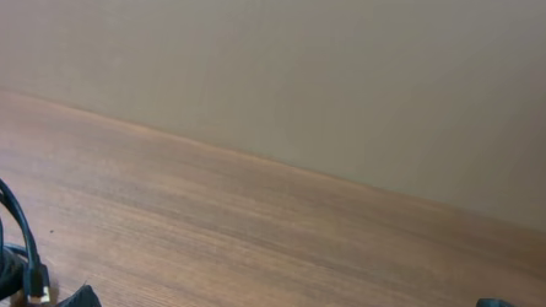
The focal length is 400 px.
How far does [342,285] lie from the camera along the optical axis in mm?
391

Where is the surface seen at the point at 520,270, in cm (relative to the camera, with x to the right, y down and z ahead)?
(30.4, 14.4, 46.6)

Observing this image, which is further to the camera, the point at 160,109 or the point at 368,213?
the point at 160,109

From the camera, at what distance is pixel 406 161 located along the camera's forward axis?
23.43 inches

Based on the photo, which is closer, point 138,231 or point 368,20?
point 138,231

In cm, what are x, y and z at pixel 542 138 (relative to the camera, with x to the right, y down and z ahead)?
(37.4, -2.1, 53.3)

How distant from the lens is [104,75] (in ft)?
2.261

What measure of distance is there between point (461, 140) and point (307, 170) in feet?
0.768

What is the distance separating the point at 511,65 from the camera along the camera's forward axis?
20.32 inches

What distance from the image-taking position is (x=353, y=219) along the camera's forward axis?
1.700ft

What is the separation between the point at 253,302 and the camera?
35.2 cm

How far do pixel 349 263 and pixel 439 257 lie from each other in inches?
4.94

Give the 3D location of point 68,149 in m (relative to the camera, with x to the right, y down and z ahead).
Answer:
(-0.288, -0.006, 0.572)

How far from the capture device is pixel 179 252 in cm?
40.1

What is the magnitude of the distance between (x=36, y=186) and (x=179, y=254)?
20.9 cm

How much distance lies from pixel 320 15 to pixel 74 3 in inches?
15.85

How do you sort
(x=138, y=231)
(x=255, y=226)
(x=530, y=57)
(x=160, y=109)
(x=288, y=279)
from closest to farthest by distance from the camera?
(x=288, y=279) < (x=138, y=231) < (x=255, y=226) < (x=530, y=57) < (x=160, y=109)

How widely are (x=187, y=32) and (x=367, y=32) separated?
27.3cm

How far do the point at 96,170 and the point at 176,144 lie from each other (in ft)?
0.470

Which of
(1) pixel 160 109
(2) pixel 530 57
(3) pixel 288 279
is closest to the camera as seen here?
(3) pixel 288 279

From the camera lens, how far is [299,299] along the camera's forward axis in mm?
364

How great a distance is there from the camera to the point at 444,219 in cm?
55.5

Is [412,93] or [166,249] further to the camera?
[412,93]
